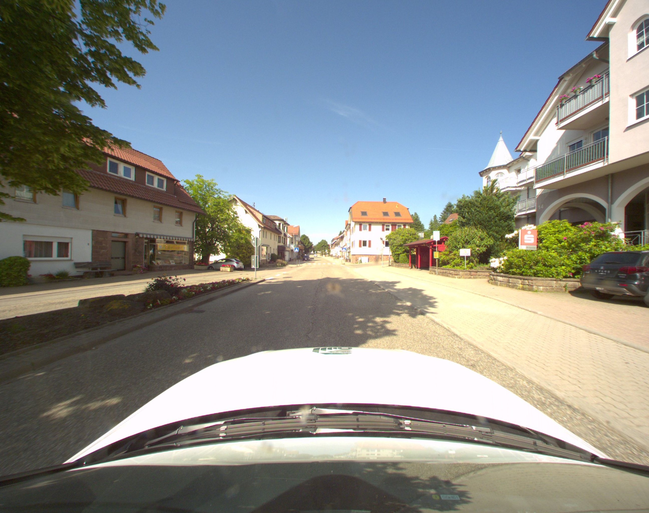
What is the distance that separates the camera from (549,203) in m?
15.3

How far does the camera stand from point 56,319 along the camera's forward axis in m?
4.96

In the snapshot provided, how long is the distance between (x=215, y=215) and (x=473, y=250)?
997 inches

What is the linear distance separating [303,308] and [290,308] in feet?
1.30

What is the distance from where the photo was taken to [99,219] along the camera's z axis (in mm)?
15231

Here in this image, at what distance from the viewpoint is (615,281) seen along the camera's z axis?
6940mm

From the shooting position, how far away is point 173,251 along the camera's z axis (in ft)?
80.1

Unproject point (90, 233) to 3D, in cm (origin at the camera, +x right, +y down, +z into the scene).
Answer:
(-1454, -127, 1478)

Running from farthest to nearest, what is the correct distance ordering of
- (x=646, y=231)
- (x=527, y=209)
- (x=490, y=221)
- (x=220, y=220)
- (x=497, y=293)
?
(x=220, y=220), (x=527, y=209), (x=490, y=221), (x=646, y=231), (x=497, y=293)

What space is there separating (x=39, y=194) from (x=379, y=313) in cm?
786

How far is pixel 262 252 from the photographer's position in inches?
1487

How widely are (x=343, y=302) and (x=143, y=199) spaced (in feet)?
57.8

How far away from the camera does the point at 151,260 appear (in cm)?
2015

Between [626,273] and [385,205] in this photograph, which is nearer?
[626,273]

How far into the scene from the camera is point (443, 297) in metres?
8.54

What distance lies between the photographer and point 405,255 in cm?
2634

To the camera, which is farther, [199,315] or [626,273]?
[626,273]

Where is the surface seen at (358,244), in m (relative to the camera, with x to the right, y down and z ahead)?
(5.19, -1.86, 43.10)

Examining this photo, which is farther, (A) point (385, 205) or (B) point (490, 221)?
(A) point (385, 205)

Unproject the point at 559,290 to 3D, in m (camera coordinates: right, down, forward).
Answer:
(8.84, 1.34, 9.32)

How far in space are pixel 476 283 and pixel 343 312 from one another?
937 centimetres

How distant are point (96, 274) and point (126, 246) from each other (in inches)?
107

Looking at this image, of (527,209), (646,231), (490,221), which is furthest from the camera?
(527,209)
